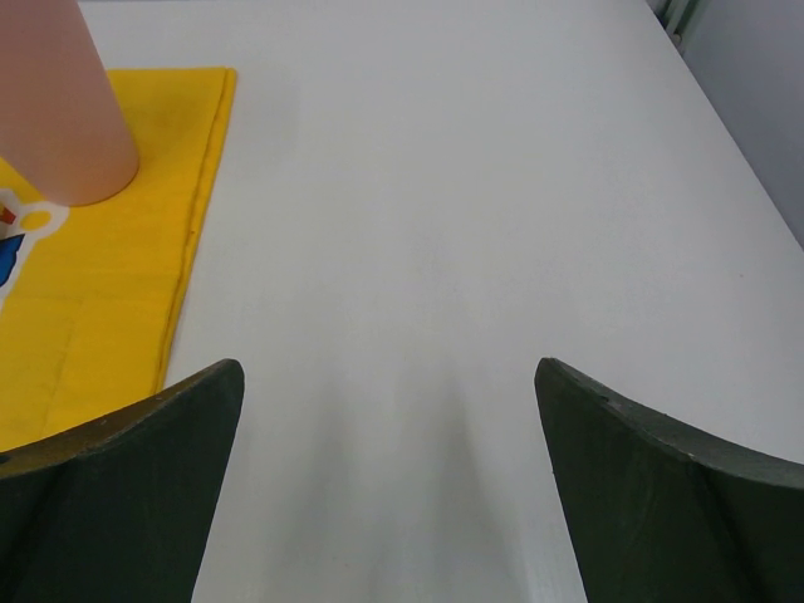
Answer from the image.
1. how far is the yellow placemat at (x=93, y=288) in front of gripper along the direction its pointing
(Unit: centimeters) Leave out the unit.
9
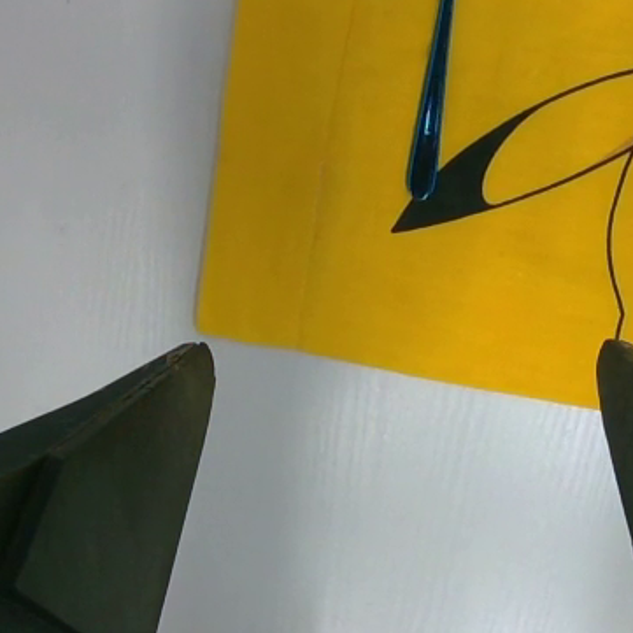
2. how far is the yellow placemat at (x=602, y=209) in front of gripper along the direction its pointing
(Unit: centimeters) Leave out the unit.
12
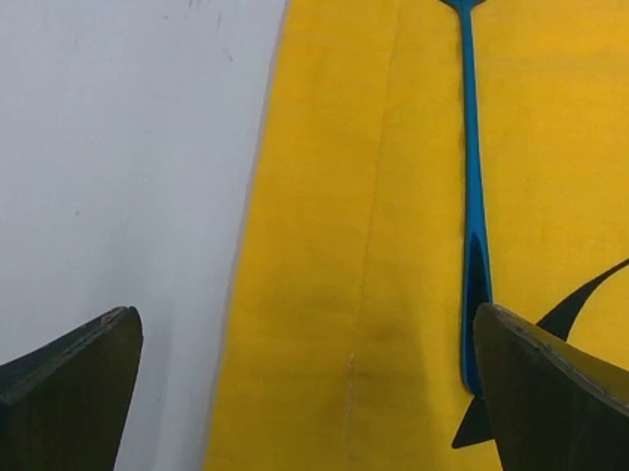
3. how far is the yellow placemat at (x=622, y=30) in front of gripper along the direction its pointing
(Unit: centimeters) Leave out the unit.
13
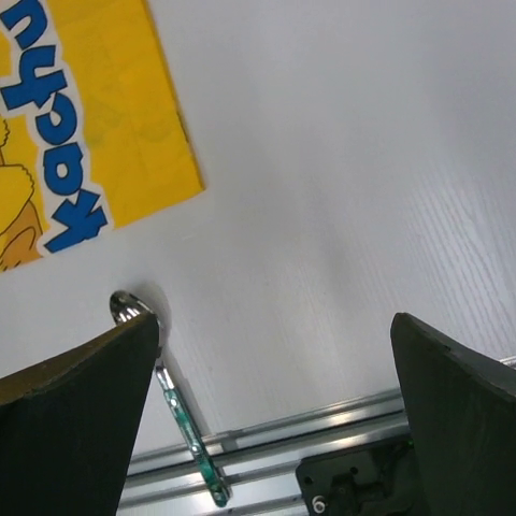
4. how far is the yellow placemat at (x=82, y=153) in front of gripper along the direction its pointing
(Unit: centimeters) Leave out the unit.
24
